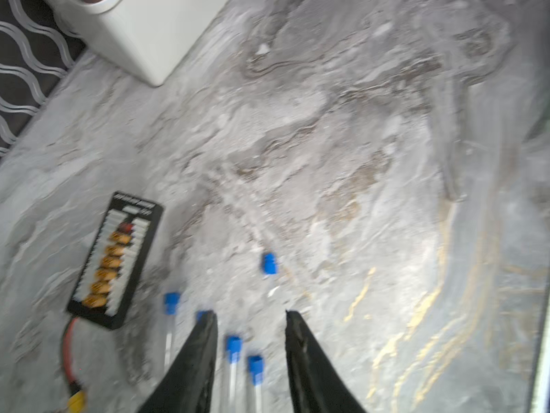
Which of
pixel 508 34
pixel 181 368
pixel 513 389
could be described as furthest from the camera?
pixel 508 34

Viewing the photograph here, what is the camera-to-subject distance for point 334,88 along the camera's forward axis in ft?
1.07

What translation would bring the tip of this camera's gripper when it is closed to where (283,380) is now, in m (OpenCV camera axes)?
(0.016, 0.120, 0.150)

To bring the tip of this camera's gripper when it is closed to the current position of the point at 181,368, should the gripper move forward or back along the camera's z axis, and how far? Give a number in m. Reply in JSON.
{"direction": "back", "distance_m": 0.032}

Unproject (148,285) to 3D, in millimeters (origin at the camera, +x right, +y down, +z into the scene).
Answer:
(-155, 90, 272)

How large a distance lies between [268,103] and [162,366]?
1.091 ft

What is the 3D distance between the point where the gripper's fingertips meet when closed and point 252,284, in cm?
17.7

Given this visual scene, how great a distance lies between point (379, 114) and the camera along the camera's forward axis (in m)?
0.32

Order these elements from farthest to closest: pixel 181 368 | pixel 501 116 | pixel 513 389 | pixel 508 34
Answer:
pixel 508 34 > pixel 501 116 > pixel 513 389 > pixel 181 368

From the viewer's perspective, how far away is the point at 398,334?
25.6cm

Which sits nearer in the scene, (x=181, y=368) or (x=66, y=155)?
(x=181, y=368)

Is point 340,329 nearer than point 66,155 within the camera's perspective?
Yes

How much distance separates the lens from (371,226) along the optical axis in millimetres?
282

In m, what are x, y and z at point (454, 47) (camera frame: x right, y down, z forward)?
(0.246, -0.206, 0.335)

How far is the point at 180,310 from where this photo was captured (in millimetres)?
264

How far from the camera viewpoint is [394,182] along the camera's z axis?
0.29 metres

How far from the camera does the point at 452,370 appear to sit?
248 millimetres

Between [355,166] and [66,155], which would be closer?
[355,166]

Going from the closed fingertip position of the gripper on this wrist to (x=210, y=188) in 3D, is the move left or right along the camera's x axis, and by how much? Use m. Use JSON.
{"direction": "left", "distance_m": 0.076}

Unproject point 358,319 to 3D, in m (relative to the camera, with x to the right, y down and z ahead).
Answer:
(0.087, 0.110, 0.259)

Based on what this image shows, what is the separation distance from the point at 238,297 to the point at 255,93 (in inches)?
10.23

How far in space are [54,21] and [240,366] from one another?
1.890 feet

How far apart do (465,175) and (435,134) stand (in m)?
0.06

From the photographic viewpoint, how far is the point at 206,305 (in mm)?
265

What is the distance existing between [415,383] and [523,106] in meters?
0.33

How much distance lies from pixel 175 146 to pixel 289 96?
0.18m

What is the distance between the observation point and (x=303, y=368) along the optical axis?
76 millimetres
